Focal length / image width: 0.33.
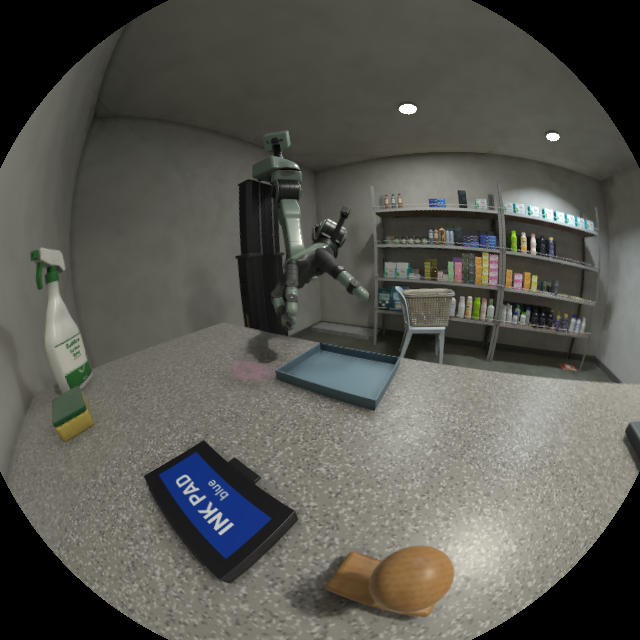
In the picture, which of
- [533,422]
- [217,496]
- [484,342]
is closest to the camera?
[217,496]

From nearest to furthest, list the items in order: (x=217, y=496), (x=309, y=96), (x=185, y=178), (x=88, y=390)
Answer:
(x=217, y=496)
(x=88, y=390)
(x=309, y=96)
(x=185, y=178)

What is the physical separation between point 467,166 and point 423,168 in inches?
24.16

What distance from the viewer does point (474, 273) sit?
1.82 metres

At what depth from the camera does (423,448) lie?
0.518 feet

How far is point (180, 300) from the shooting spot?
1589mm

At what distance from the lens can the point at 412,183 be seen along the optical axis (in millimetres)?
2233

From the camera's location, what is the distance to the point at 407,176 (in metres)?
2.23

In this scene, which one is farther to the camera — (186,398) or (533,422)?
(186,398)

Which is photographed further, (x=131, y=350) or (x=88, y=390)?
(x=131, y=350)

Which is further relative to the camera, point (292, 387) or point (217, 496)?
point (292, 387)

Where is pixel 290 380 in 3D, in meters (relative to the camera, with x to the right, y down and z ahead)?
(-0.041, 0.083, 0.284)

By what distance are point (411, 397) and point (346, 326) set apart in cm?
305.9

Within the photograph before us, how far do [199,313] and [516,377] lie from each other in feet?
6.93

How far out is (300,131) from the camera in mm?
1696

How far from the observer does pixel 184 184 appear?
1375 mm

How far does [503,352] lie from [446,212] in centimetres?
192.1

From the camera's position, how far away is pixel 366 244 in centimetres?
284.1

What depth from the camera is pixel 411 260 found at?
2.56 metres

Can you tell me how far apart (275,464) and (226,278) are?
2110 mm

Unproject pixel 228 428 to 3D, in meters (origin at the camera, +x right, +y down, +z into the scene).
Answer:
(-0.100, 0.118, 0.197)

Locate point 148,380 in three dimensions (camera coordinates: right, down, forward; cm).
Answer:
(-29.8, 10.5, 27.7)

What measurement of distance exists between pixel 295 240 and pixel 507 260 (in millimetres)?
2647
